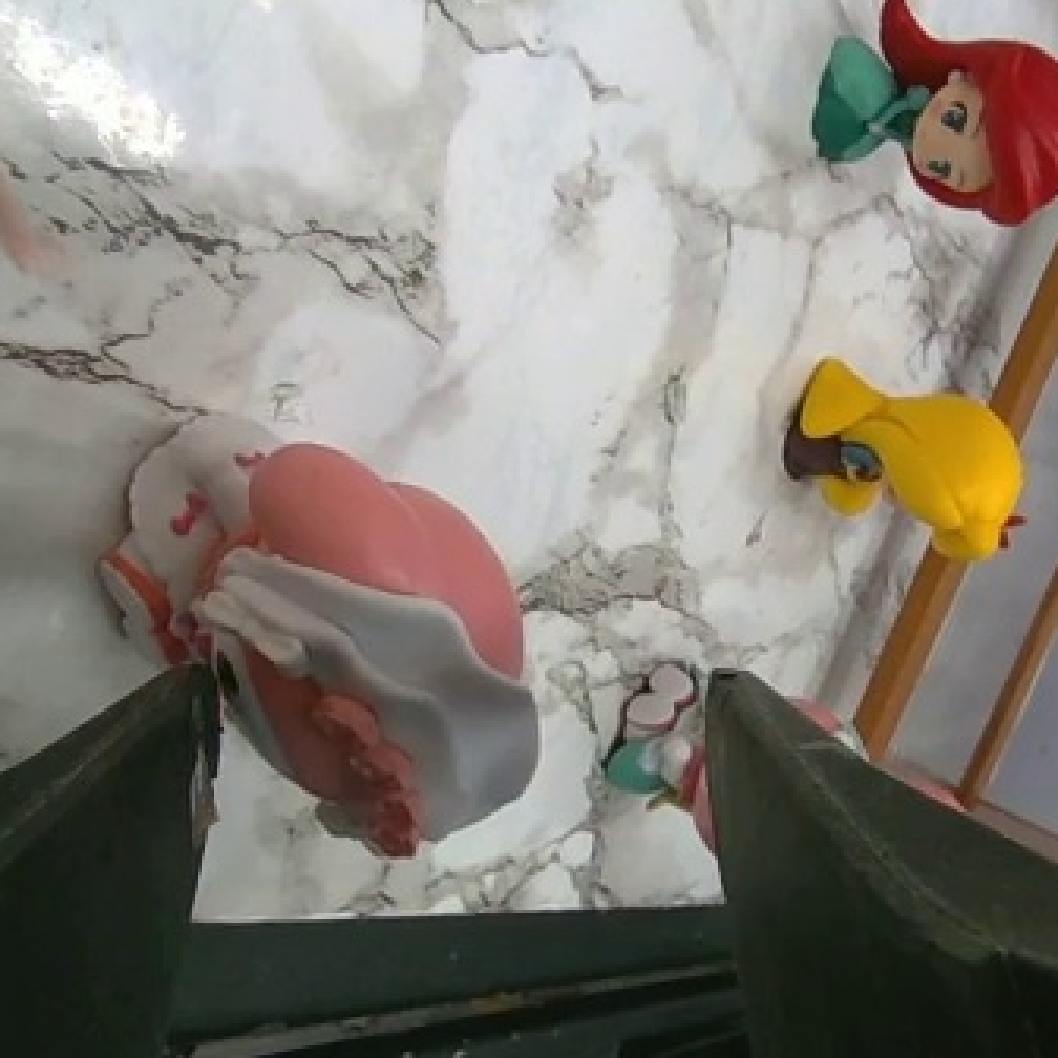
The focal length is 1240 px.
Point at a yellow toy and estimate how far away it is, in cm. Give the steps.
Location: (952, 464)
Edges: (799, 411), (1014, 500)
Size in the image = sqrt((1014 - 799)**2 + (500 - 411)**2) = 233 px
True size ~ 5.5 cm
Depth = focal length * true size / size in the image = 1240 * 5.5 / 233 = 29.3 cm
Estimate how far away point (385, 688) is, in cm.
13.0
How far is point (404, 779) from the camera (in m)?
0.137
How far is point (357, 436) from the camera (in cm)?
19.5
